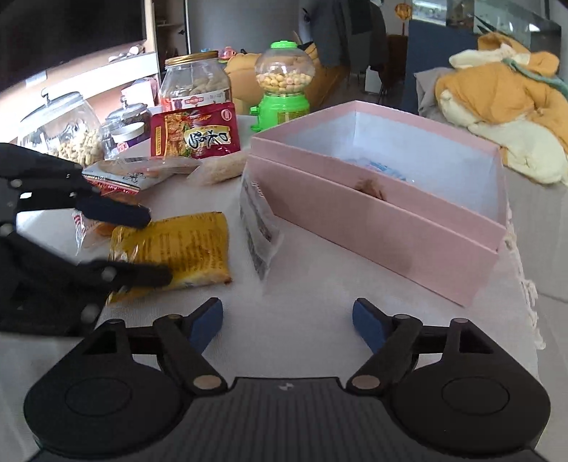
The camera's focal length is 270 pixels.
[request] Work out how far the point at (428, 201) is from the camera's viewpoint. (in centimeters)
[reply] approx. 13.7 cm
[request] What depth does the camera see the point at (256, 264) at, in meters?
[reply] approx. 0.182 m
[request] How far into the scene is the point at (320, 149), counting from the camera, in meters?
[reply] approx. 0.292 m
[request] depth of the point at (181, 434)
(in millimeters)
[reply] approx. 37 mm
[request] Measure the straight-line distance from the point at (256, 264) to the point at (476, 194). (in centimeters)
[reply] approx. 27.0 cm
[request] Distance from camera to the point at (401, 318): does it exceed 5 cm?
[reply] yes
